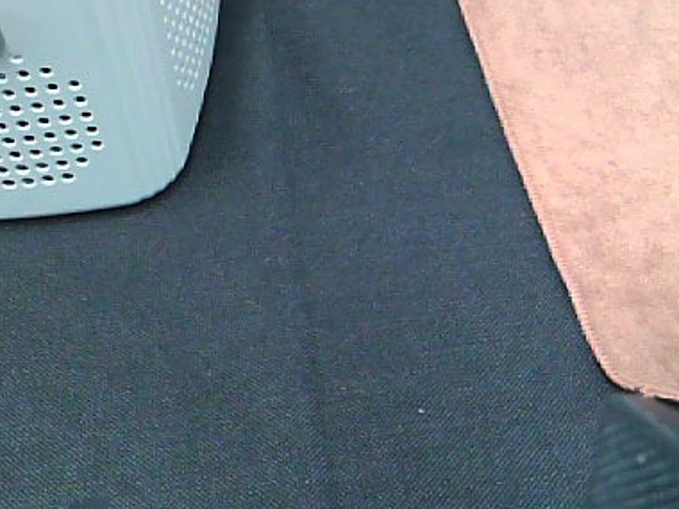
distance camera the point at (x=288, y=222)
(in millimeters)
464
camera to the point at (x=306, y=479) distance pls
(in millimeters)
375
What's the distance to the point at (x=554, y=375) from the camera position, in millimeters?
403
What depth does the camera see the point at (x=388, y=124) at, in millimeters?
506
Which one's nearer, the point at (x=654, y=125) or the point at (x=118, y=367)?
point at (x=118, y=367)
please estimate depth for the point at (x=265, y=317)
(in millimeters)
427
